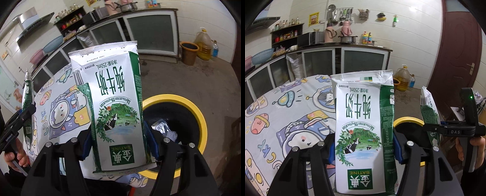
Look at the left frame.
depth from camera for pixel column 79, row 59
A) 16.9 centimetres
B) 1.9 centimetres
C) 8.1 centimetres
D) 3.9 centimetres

C)

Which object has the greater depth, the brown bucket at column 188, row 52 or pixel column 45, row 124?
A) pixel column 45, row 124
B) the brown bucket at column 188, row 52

B)

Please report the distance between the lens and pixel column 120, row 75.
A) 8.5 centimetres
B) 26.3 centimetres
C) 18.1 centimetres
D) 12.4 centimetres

A)

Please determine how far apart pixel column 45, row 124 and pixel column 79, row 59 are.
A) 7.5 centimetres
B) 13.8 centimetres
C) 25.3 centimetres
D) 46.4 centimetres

D)

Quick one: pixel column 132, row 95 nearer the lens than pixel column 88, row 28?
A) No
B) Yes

B)

